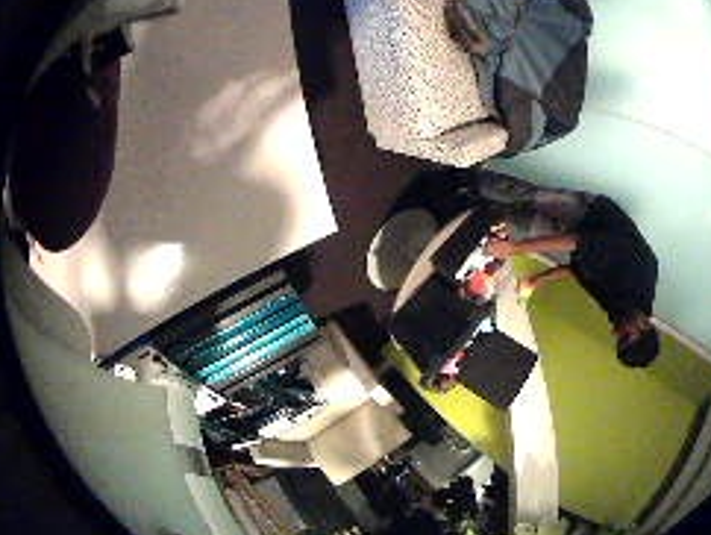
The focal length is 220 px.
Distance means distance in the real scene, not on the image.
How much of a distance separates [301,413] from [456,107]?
1123 mm

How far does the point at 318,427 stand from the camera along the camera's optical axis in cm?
125.7

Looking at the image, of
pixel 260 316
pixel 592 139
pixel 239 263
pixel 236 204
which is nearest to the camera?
pixel 236 204

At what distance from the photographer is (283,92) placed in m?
0.17

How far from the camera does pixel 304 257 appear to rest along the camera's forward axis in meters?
1.15

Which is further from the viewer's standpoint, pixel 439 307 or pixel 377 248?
pixel 377 248

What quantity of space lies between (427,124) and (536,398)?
59.54 inches

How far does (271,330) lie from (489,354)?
2.848 feet

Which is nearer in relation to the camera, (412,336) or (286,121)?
(286,121)

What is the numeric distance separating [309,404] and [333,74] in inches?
47.27

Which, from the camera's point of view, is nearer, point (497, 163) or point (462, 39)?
point (462, 39)

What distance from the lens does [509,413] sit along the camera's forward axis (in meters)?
1.03

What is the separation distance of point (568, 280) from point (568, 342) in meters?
0.58

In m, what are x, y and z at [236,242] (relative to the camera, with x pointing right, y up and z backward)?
(-0.126, 0.023, -0.222)

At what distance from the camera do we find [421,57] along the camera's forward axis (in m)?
0.45

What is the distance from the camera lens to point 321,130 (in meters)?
0.85

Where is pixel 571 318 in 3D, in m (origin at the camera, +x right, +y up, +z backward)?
(1.882, -0.555, -1.375)

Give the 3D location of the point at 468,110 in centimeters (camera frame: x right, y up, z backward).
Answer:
(41.3, 59.6, -63.0)

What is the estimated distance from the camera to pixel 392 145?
81.8 centimetres

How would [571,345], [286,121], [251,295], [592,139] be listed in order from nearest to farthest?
[286,121]
[251,295]
[592,139]
[571,345]

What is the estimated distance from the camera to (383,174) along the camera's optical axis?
1124mm

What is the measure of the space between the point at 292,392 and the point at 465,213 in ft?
3.07

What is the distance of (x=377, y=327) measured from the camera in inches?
71.32
